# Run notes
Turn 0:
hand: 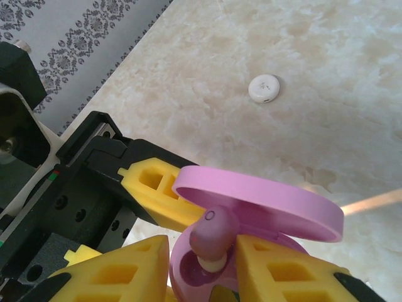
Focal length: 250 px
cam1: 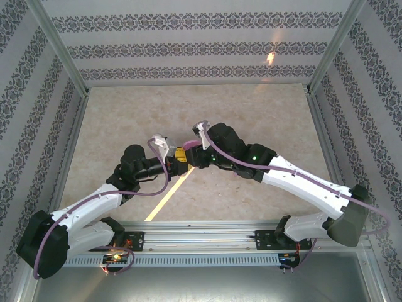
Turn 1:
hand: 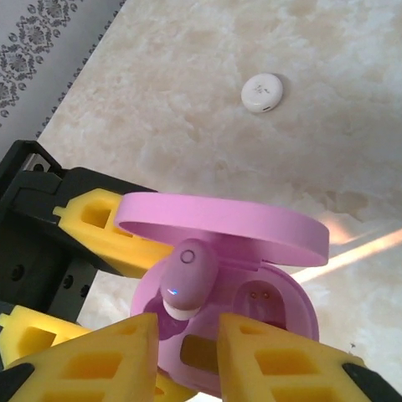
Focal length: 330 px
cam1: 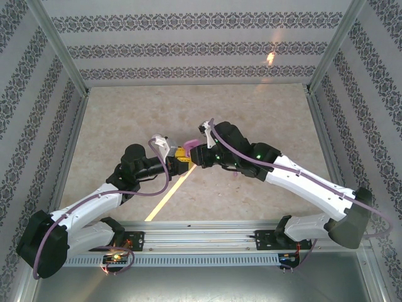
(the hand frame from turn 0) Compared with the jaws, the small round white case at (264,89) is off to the right.
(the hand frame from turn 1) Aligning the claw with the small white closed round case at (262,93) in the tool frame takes 90 mm right and 22 mm up.
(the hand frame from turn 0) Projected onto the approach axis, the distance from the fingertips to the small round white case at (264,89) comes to 328 mm.
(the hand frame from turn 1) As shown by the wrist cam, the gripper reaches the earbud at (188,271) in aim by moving up.
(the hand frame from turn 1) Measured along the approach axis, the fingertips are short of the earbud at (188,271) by 6 mm.
